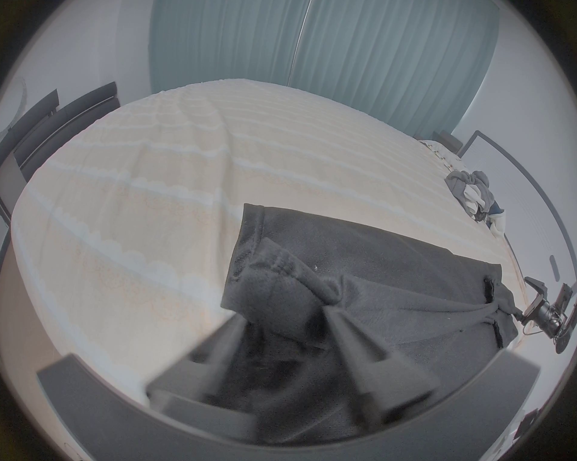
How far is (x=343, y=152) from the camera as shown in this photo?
268mm

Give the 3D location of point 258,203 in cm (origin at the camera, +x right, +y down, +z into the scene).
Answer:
(-2.9, -2.5, 14.7)

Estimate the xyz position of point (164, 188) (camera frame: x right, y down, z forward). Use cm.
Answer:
(-12.8, -4.3, 13.3)

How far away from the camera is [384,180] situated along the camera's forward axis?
0.245 meters

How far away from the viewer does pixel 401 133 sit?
0.869 m

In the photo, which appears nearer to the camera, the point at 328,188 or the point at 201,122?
the point at 328,188

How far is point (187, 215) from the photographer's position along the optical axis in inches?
4.83

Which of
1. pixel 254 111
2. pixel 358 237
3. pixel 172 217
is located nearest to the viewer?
pixel 172 217

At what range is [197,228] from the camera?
11.8 centimetres

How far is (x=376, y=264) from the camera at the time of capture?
0.475 ft

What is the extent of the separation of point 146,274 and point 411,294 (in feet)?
0.806

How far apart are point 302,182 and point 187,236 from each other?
0.446ft

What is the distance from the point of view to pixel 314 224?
15.1 centimetres

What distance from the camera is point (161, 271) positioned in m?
0.091

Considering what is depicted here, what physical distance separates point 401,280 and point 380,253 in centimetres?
4.0

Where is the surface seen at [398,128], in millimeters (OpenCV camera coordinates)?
(1094, -1011, 1180)

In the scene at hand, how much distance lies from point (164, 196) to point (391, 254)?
0.809ft

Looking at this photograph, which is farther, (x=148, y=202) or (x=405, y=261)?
(x=405, y=261)

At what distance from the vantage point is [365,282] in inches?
5.26

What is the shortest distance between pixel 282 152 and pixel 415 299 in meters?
0.256

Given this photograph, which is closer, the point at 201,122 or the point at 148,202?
the point at 148,202

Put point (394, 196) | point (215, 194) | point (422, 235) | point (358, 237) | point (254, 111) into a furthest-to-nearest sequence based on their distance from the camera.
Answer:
1. point (254, 111)
2. point (394, 196)
3. point (422, 235)
4. point (358, 237)
5. point (215, 194)

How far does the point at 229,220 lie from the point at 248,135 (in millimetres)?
178
